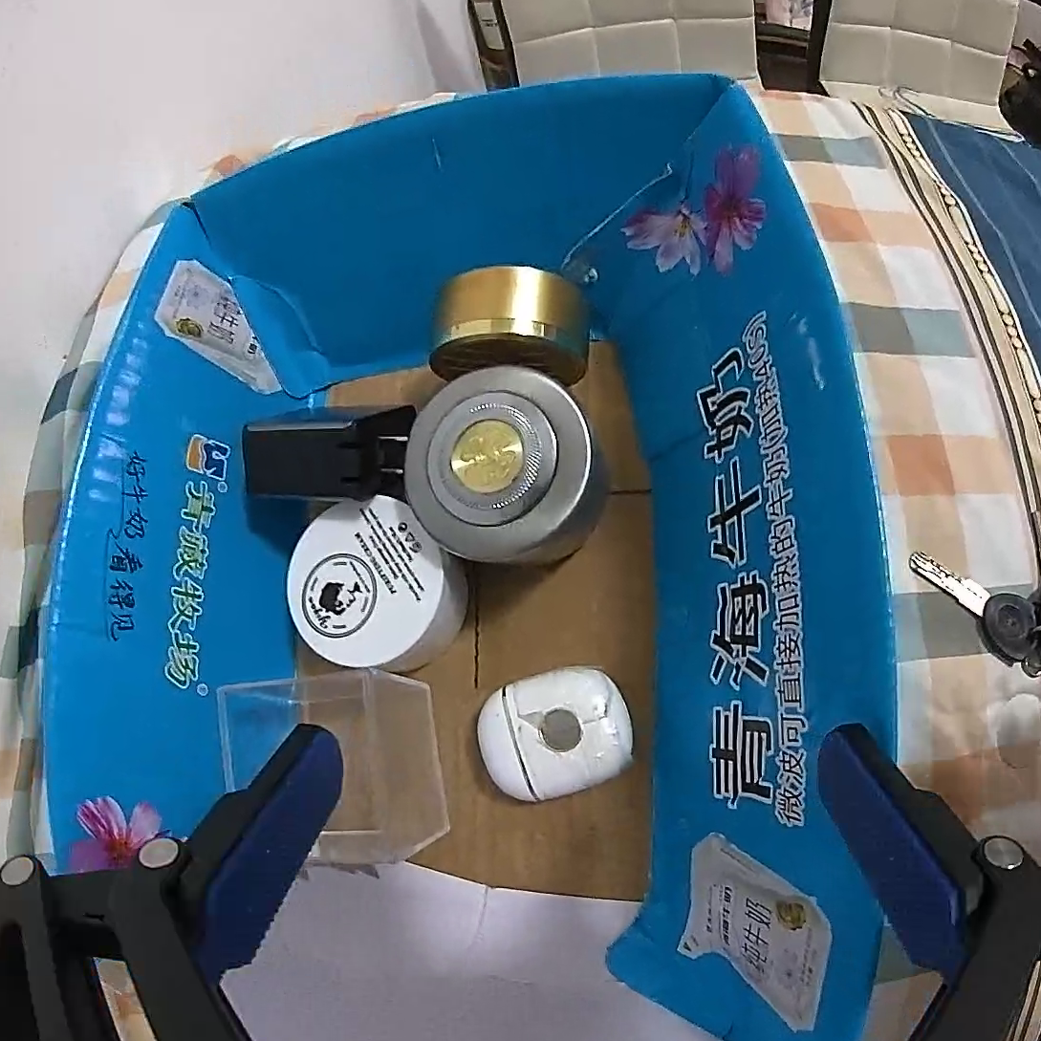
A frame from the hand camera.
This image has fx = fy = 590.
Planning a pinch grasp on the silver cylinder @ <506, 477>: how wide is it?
It measures about 6.6 cm.
